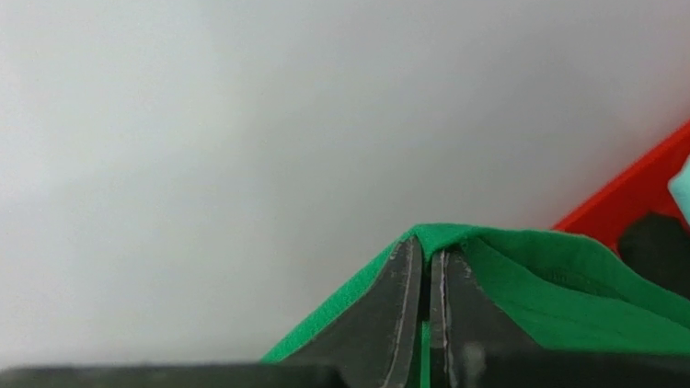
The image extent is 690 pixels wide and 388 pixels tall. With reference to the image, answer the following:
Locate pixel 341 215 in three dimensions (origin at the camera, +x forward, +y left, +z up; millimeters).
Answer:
(659, 1, -24)

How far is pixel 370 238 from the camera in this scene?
2.253 ft

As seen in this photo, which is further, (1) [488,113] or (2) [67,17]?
(1) [488,113]

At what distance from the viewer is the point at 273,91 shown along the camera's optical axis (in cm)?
54.1

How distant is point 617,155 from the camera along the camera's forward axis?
630 millimetres

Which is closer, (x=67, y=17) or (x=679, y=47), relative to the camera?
(x=67, y=17)

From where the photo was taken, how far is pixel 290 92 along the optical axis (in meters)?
0.54

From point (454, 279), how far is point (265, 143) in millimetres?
485

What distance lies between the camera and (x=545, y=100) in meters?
0.57

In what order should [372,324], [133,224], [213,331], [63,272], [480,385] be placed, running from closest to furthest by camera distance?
1. [480,385]
2. [372,324]
3. [133,224]
4. [63,272]
5. [213,331]

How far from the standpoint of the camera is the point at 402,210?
0.66m

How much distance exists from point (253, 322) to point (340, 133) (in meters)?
0.32

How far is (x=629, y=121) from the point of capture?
1.960ft

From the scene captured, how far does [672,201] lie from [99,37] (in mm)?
575

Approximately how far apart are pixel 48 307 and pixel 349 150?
15.69 inches

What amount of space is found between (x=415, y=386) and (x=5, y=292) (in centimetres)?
72.5

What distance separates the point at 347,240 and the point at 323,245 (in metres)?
0.03

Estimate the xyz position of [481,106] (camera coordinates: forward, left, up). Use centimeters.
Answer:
(56.9, -13.5, 8.6)

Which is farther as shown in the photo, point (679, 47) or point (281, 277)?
point (281, 277)

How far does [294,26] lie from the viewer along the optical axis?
498 mm

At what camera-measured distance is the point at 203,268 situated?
2.293 feet

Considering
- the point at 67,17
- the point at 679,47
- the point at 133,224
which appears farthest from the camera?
the point at 133,224

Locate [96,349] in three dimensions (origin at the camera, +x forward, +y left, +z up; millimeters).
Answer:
(784, 305, -193)
